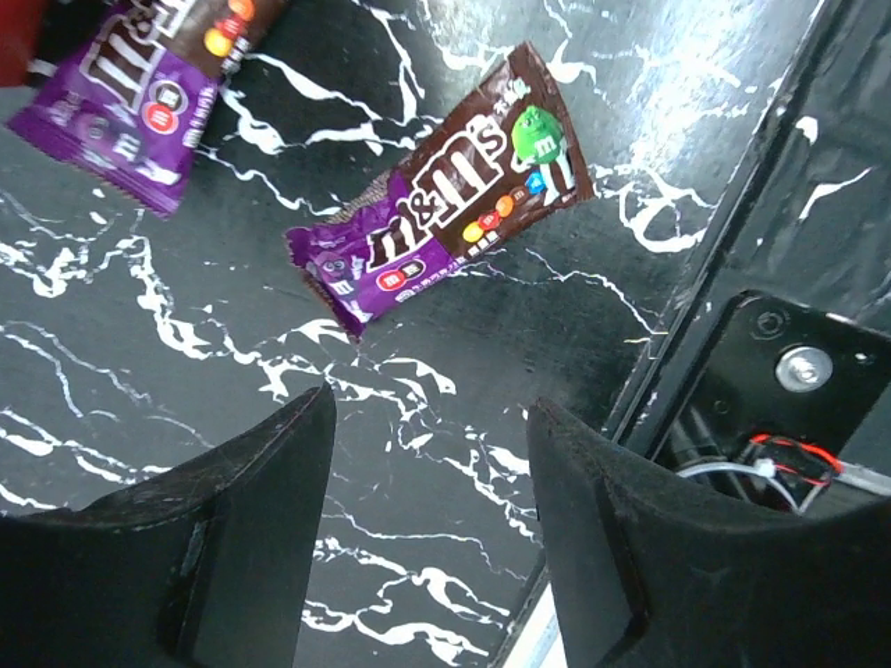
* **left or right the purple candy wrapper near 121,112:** left
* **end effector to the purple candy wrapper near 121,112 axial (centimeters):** 11.7
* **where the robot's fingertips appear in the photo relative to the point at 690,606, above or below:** above
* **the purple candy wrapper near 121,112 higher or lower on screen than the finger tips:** higher
